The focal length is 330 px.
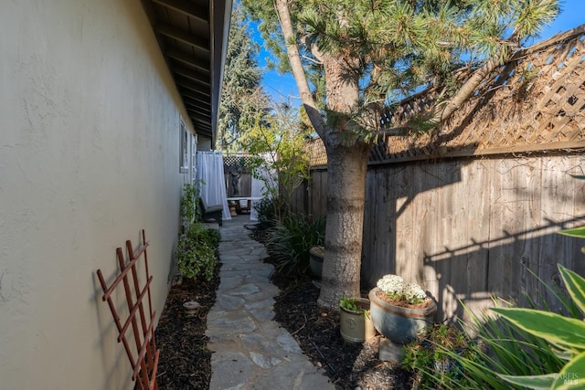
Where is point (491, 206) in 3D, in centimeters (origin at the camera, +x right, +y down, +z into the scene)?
(150, 9, 249)

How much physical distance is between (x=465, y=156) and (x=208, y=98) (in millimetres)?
4605

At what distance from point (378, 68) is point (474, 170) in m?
1.25

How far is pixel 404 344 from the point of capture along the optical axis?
8.41ft

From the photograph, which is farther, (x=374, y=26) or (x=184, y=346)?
(x=184, y=346)

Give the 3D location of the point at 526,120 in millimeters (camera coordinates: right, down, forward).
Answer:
(1590, -508, 2230)

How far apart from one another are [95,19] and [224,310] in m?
3.17

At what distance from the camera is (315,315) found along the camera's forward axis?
3547 mm

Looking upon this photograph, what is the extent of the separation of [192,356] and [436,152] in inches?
110

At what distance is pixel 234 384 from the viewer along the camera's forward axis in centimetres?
249

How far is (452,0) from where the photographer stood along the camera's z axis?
119 inches

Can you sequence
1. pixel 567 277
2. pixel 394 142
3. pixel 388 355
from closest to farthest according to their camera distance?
1. pixel 567 277
2. pixel 388 355
3. pixel 394 142

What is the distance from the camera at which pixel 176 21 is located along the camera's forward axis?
10.8 ft

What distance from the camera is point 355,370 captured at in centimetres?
264

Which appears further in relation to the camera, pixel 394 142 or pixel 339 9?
pixel 394 142

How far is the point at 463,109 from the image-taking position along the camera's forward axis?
281cm

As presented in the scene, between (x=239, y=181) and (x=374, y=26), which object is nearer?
(x=374, y=26)

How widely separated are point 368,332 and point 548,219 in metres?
1.69

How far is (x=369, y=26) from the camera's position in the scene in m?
2.32

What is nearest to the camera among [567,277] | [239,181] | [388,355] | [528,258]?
[567,277]

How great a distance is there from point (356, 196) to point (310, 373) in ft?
5.68

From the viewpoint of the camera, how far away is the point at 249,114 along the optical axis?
16266mm

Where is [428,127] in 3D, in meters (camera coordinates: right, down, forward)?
(1.06, -0.53, 2.56)
